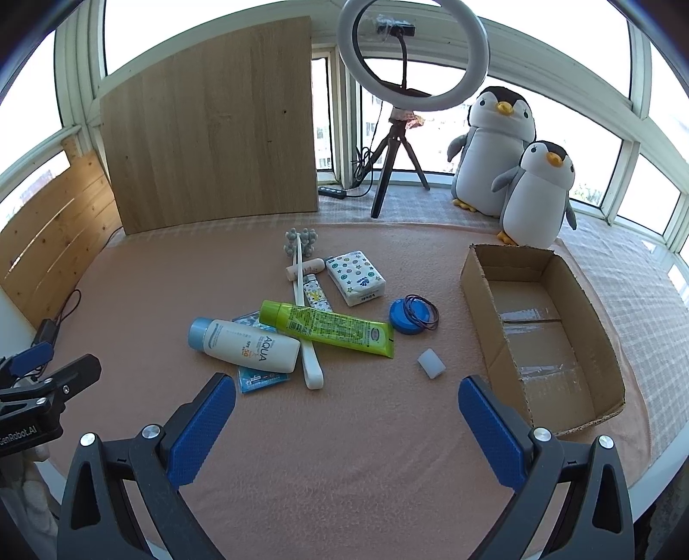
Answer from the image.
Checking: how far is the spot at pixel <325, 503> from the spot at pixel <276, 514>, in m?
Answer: 0.049 m
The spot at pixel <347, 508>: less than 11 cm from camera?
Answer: no
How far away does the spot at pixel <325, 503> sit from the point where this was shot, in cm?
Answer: 19.0 cm
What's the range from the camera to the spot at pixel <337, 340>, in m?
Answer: 0.285 m
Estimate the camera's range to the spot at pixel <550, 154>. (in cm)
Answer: 28.2 cm
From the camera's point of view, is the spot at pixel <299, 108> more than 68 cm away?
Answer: no
